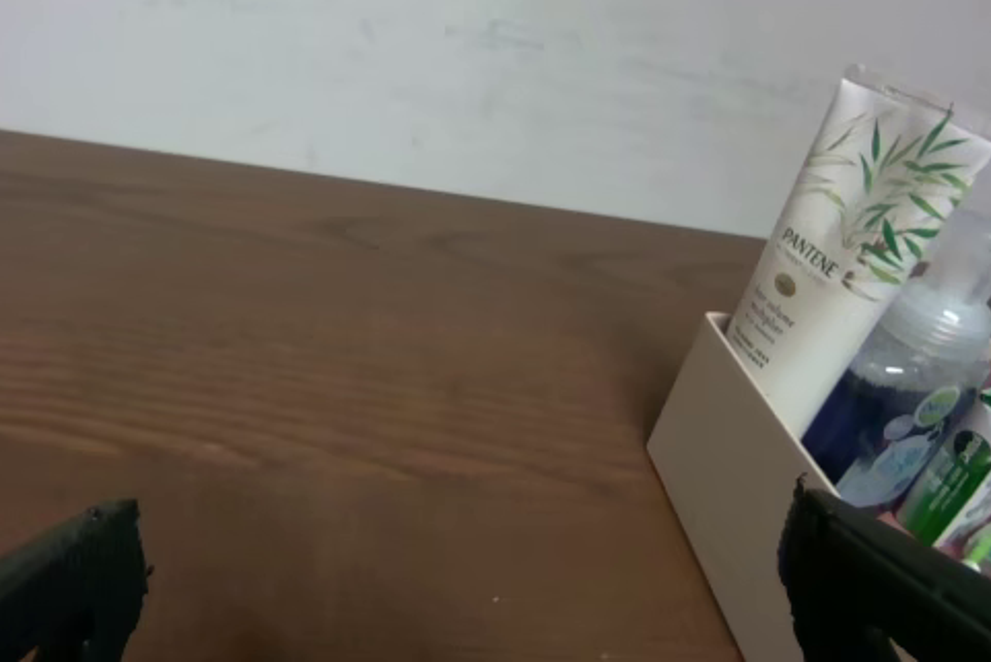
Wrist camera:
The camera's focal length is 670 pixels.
How far does the tube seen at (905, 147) sit from the gripper fingertips? Round it.

~0.23 m.

The bottle seen at (895, 405) — depth? Round it.

~0.30 m.

Left or right of the gripper: the bottle seen at (895, 405)?

Right.

